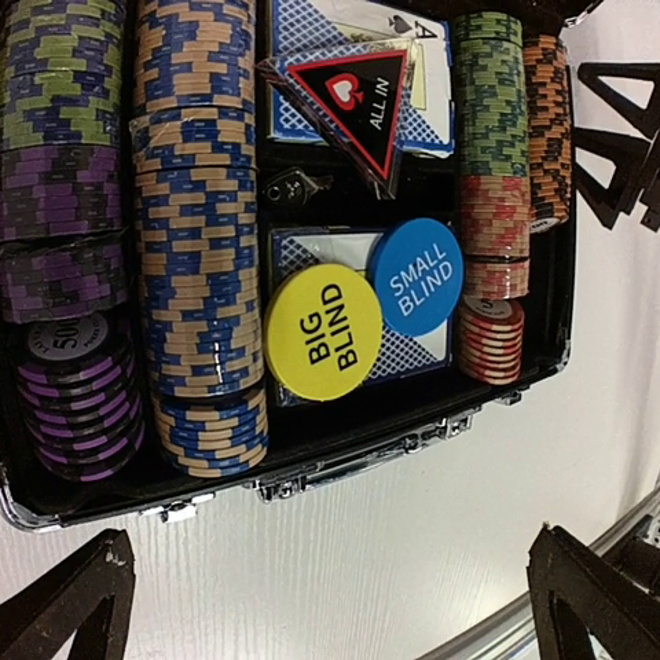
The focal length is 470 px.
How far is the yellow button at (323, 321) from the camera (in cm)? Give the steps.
Actual span ≈ 5.0 cm
Edges: (323, 263), (323, 400)
Span in the image = 400 − 263 = 137 px
Depth = focal length × actual span ÷ span in the image = 470 × 5.0 ÷ 137 = 17.2 cm
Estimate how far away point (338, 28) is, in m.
0.156
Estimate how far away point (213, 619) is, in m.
0.202
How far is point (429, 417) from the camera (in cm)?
20.3
